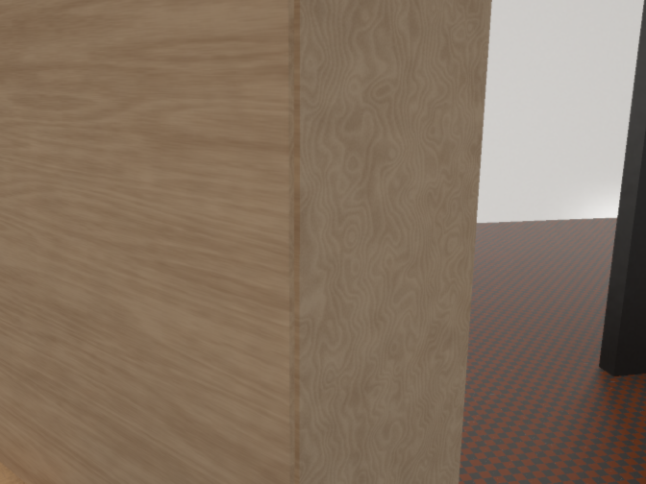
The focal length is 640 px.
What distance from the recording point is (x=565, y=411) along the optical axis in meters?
2.396

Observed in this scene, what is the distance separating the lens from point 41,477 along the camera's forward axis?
1.659 feet

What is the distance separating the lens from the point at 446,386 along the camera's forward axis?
1.375ft

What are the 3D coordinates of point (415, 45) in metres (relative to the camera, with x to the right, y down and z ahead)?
(0.047, -0.100, 0.327)

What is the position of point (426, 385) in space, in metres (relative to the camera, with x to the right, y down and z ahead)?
(0.064, 0.089, 0.397)

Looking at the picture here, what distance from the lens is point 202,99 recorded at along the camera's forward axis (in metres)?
0.302

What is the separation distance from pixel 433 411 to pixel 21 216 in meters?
0.309

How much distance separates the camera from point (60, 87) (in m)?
0.382

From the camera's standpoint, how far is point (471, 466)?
204.7 cm

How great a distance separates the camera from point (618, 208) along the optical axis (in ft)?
8.535

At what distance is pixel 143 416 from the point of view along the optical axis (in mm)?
388

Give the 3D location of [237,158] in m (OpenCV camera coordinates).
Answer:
(-0.039, -0.038, 0.293)

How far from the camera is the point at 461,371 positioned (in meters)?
0.433
